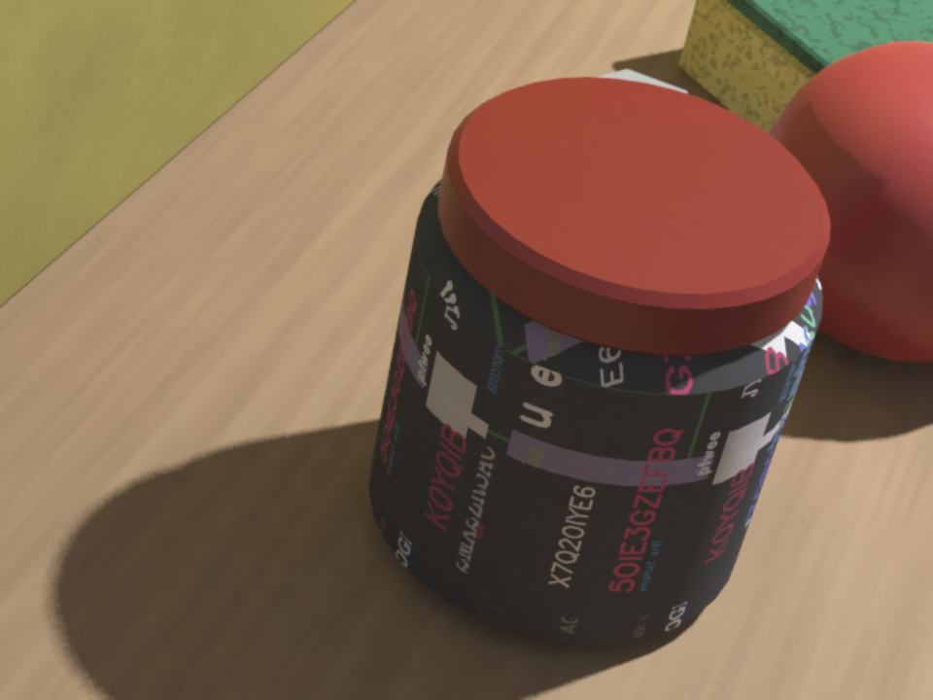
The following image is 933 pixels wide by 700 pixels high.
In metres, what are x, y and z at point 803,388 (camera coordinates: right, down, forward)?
(0.085, 0.010, 0.529)

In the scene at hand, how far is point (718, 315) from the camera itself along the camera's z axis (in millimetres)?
391

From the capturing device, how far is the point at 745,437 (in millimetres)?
415

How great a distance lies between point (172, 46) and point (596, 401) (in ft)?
0.608

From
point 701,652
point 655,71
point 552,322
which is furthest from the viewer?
point 655,71

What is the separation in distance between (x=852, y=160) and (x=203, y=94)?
0.570 feet

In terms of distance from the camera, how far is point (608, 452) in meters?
0.405

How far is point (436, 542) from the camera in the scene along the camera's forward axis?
0.435 meters

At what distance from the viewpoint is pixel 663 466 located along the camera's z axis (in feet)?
1.340

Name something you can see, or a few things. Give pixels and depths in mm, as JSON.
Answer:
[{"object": "jar", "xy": [595, 357], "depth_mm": 395}]

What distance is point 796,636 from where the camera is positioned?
0.460 metres

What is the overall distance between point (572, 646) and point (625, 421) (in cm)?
6.8

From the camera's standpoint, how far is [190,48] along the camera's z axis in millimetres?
539

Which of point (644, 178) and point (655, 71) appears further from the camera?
point (655, 71)

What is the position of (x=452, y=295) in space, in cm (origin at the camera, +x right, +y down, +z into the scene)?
(-0.3, -1.1, 40.7)

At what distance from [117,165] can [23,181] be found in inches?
1.81

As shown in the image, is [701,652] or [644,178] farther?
[701,652]

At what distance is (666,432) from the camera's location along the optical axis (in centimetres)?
40.3
